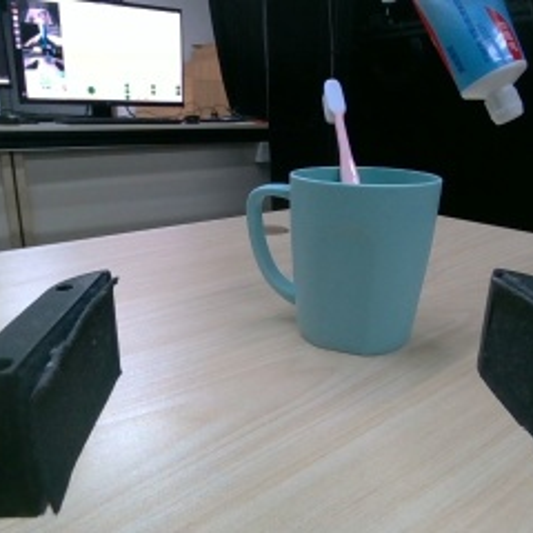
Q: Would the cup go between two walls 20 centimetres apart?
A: Yes
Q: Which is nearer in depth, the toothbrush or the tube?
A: The tube
